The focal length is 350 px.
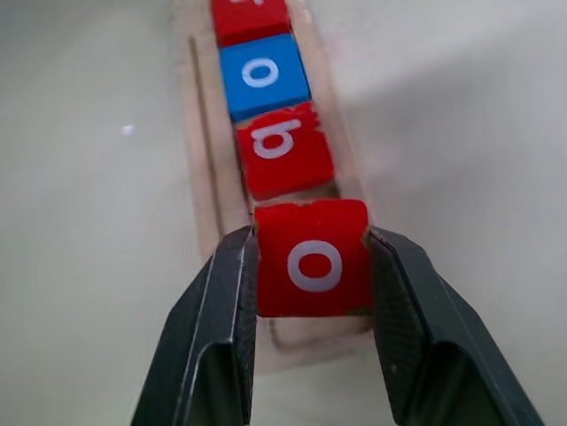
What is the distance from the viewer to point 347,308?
9.3cm

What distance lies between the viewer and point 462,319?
6.2cm

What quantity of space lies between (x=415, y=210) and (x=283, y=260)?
0.056 meters

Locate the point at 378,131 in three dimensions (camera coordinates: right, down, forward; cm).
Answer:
(3.8, -3.1, 13.4)

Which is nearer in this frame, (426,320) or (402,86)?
(426,320)

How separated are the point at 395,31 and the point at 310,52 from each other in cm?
3.8

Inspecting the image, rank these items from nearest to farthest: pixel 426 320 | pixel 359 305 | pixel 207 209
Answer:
pixel 426 320 < pixel 359 305 < pixel 207 209

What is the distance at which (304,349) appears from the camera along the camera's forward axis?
10.7 centimetres

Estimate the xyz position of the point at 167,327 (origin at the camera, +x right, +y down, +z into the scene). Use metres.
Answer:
(-0.020, 0.021, 0.063)

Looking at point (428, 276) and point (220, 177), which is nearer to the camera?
point (428, 276)

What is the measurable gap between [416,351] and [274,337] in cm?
5.6

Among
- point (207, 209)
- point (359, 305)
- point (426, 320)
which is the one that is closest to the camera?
point (426, 320)

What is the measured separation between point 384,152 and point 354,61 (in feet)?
0.143

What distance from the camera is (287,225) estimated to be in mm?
98

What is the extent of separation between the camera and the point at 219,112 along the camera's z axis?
137 mm

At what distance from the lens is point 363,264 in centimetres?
9.4

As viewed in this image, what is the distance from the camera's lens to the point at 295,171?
119mm

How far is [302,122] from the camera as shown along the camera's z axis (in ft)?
0.409

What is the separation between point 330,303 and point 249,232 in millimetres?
29

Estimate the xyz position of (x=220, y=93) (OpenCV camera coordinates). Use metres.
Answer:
(-0.024, -0.048, 0.139)

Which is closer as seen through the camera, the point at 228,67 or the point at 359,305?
the point at 359,305

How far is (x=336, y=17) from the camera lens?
15.3 centimetres
